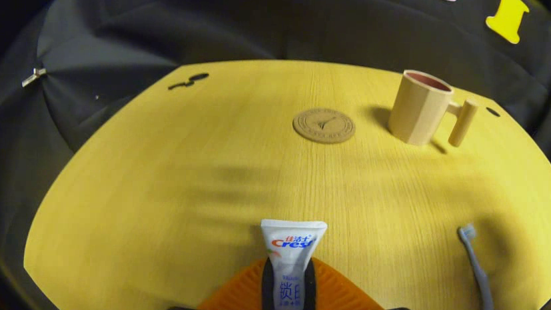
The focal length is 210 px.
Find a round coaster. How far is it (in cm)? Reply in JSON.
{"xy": [323, 126], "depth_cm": 30.9}
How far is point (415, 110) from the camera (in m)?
0.25
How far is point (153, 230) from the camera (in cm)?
18.0
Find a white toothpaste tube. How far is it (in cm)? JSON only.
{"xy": [292, 239], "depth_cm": 13.4}
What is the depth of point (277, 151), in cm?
27.0
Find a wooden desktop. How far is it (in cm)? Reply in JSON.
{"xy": [166, 177], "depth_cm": 23.3}
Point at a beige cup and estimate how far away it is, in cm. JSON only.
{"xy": [420, 107], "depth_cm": 24.4}
